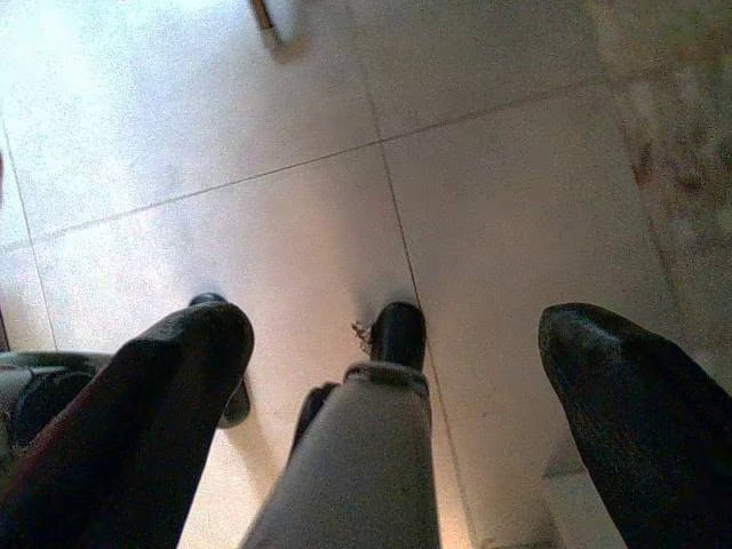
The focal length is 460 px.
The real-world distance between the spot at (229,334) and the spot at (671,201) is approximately 66.8 cm.
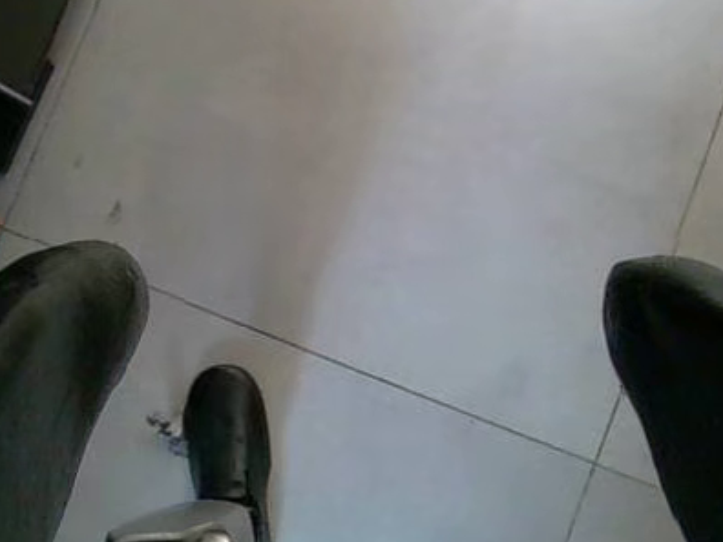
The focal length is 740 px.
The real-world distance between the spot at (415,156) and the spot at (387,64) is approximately 9.0 cm.
